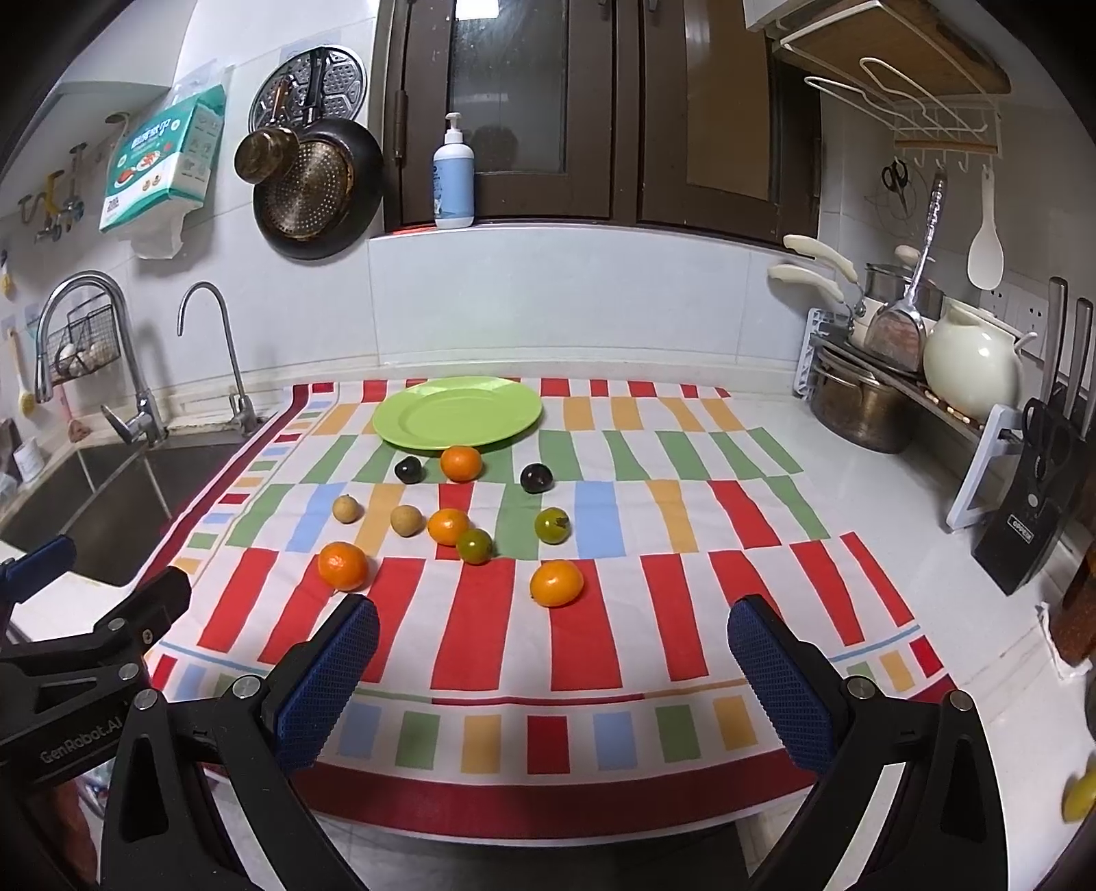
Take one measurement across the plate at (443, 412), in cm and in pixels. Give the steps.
True size ≈ 21.9 cm
Opposite edges: (372, 421), (541, 403)
Apparent size = √((541 − 372)² + (421 − 403)²) = 170 px
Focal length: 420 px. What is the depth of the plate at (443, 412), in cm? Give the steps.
Distance from the camera = focal length × true size / apparent size = 420 × 21.9 / 170 = 54.1 cm
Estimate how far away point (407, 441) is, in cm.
46.0
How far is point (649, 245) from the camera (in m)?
0.550
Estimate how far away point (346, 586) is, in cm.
27.9
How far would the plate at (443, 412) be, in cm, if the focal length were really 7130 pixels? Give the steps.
Distance from the camera = focal length × true size / apparent size = 7130 × 21.9 / 170 = 918.5 cm
